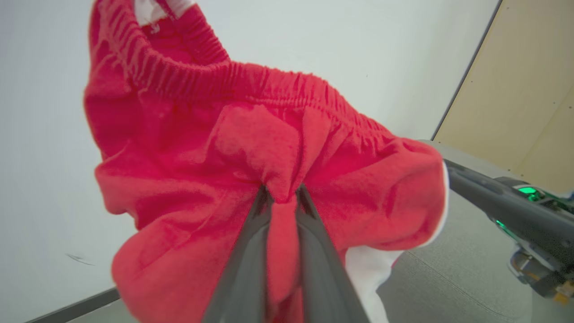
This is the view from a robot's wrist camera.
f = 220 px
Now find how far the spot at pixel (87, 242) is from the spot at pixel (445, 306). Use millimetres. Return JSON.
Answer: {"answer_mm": 667}
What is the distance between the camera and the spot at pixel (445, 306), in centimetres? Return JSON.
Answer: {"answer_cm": 35.6}
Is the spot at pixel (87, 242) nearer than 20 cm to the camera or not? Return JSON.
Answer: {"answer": false}
